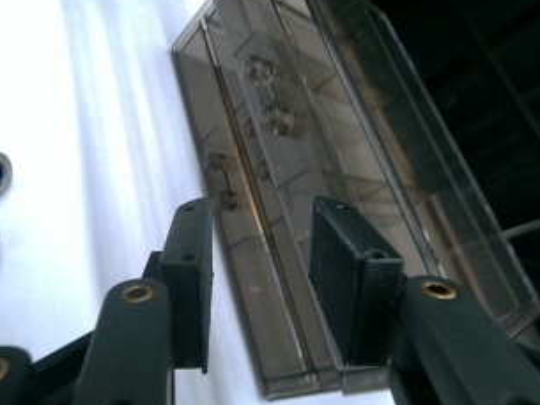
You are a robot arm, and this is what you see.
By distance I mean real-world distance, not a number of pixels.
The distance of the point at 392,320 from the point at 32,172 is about 6 inches.
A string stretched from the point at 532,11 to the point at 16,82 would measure 61 inches.
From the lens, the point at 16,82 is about 7 inches away.
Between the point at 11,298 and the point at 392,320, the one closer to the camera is the point at 392,320.
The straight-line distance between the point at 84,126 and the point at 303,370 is 6 inches.
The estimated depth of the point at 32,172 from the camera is 6 inches.
